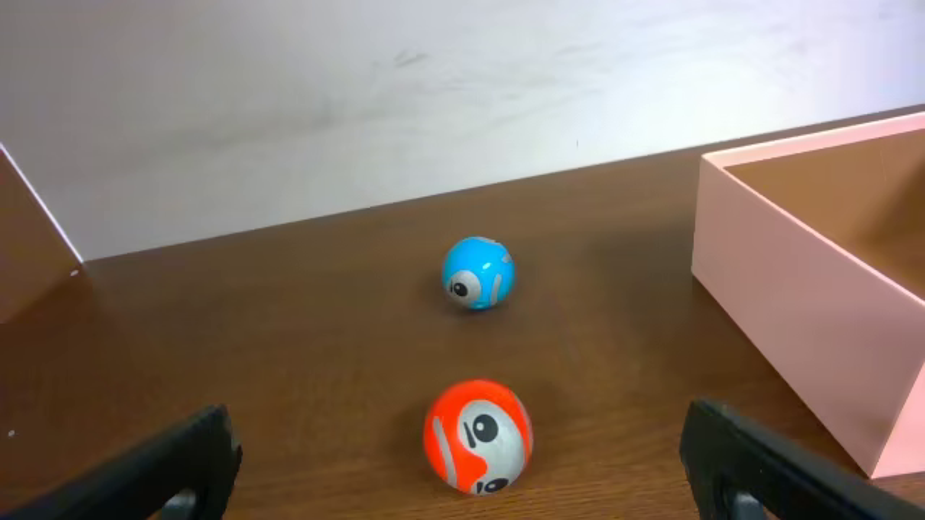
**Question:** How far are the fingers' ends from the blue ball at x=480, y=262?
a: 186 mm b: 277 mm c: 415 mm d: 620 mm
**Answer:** b: 277 mm

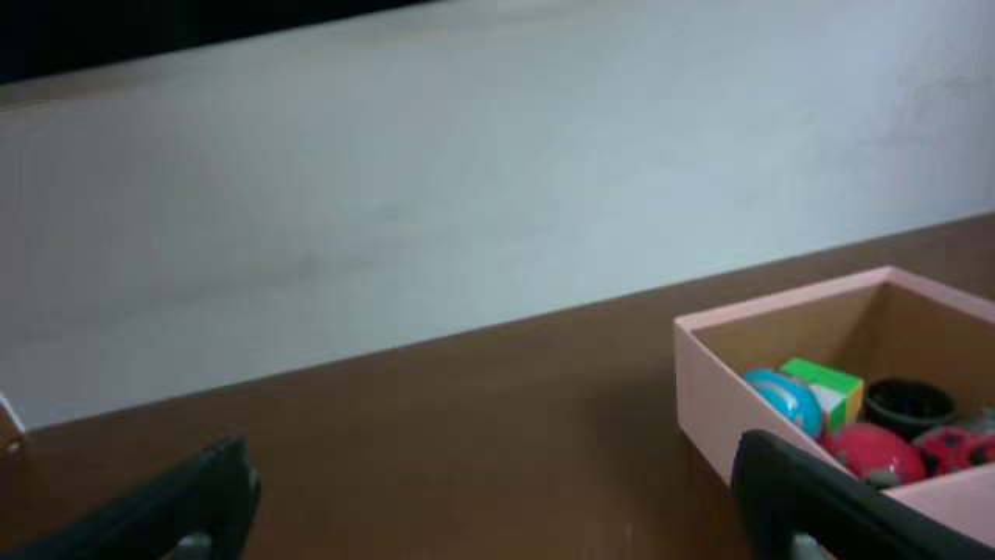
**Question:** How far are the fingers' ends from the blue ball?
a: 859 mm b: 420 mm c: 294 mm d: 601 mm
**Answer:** c: 294 mm

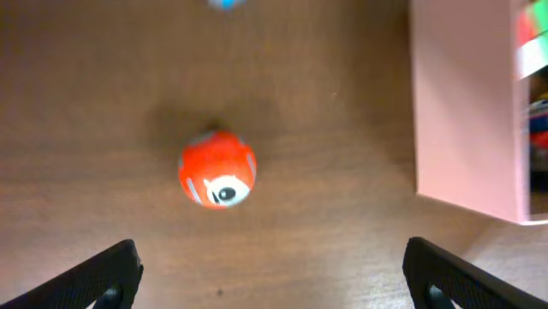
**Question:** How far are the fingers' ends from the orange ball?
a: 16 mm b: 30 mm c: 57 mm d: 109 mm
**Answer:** d: 109 mm

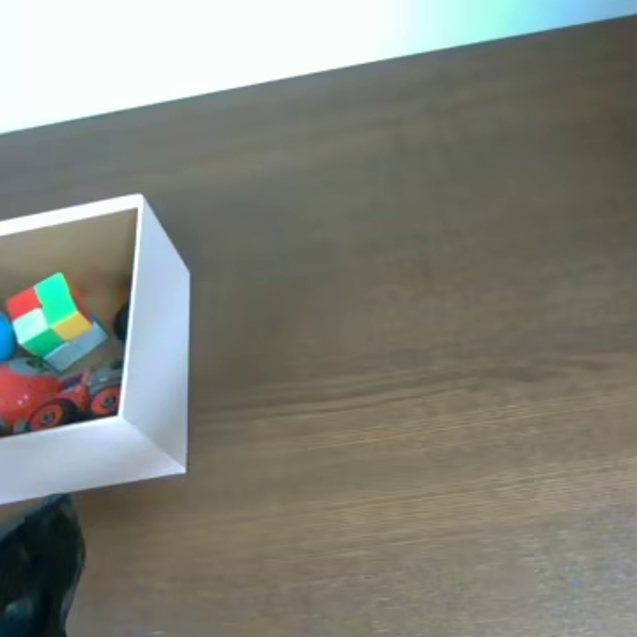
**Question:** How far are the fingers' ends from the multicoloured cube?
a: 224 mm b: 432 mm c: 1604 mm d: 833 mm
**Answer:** b: 432 mm

